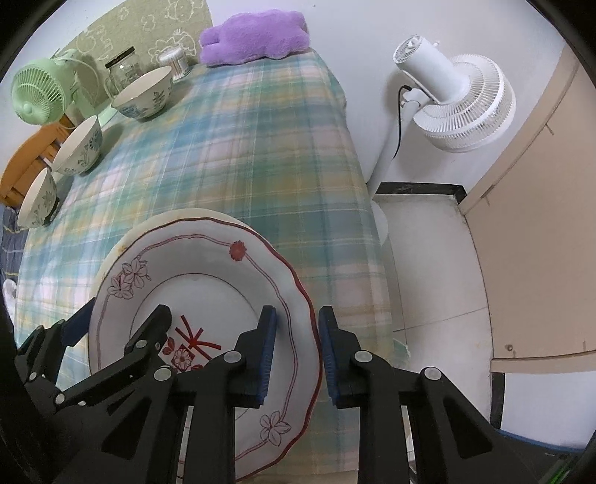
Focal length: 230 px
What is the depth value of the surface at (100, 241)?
The camera is 217 millimetres from the surface at (100, 241).
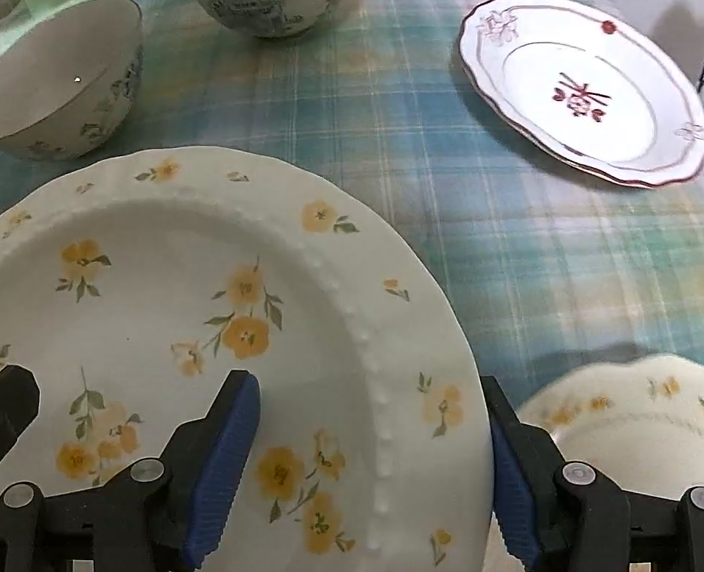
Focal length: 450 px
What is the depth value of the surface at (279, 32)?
The camera is 260 millimetres from the surface at (279, 32).
